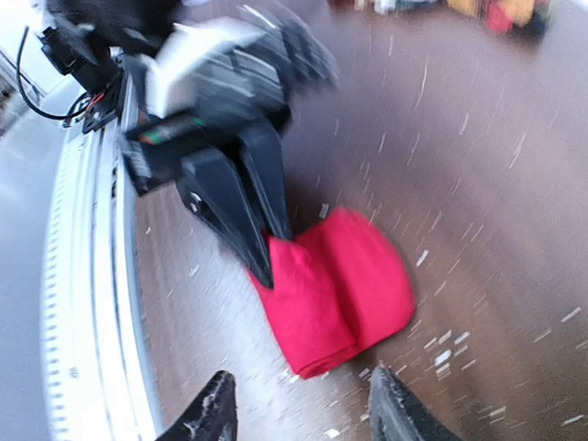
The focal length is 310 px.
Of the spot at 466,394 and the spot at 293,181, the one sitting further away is the spot at 293,181.
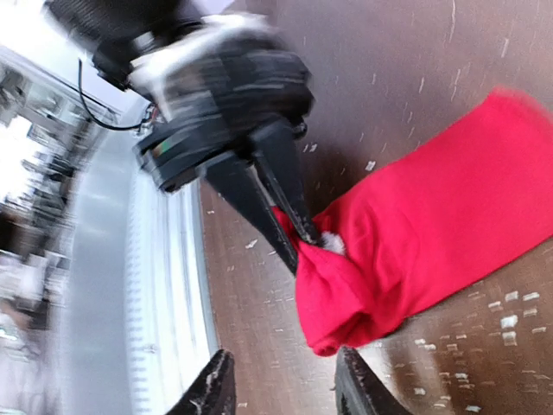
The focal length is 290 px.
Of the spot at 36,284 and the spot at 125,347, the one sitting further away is the spot at 36,284.
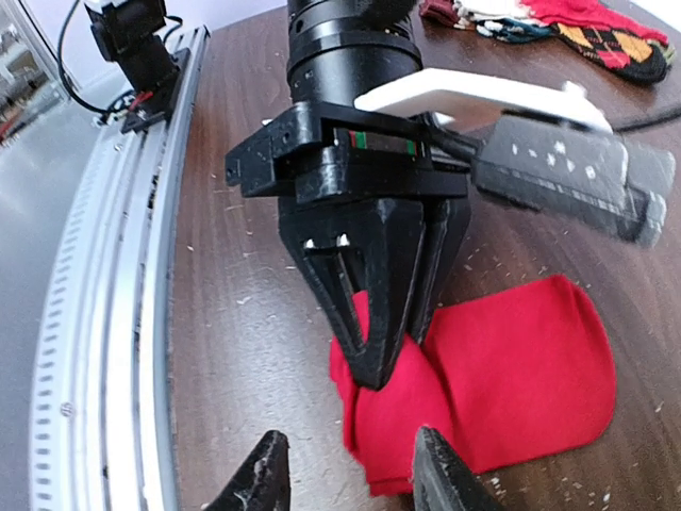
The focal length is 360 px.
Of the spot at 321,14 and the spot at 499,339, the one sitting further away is the spot at 499,339.
